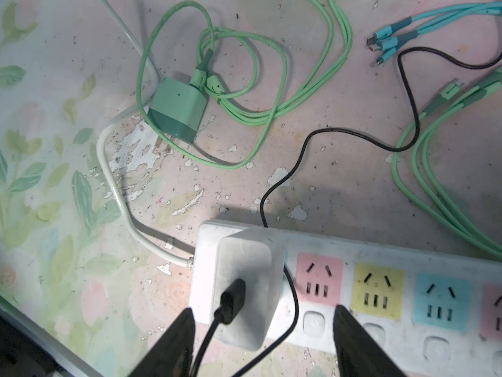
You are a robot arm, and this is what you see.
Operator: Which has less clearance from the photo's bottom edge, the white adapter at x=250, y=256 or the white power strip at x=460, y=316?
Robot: the white power strip
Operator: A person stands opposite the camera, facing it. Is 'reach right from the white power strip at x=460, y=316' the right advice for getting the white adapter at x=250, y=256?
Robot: yes
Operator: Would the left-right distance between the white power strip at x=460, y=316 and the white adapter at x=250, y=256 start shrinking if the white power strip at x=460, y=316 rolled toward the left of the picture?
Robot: yes
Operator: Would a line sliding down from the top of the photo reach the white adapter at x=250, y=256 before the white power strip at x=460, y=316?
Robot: yes
